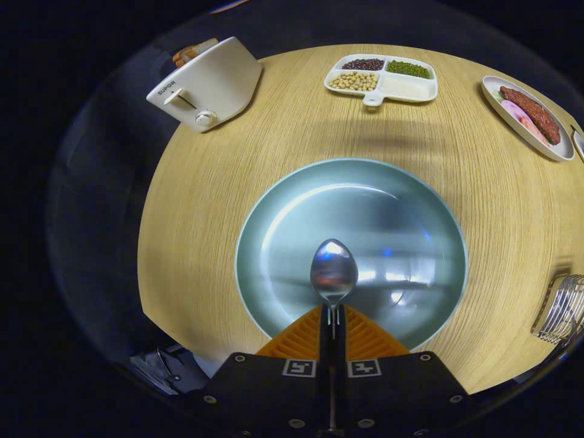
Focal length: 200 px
distance from camera to point <359, 300>?
(1) 0.160 meters (2) 0.264 meters
(1) 0.160 meters
How much larger is the depth of point <244, 219> than that of the plate at <281, 201>?
(1) 0.115 meters (2) 0.045 meters (3) 0.072 meters
(2) 0.045 meters
Is the wooden table at <487, 213> nearer to the point the photo was taken from than point <381, 363>?
(1) No (2) Yes
(1) No
what is distance of point <397, 260> to the camera
(1) 0.082 meters (2) 0.154 meters
(2) 0.154 meters
Depth estimate for point <180, 143>, please.
(1) 0.373 meters (2) 0.523 meters
(1) 0.373 meters
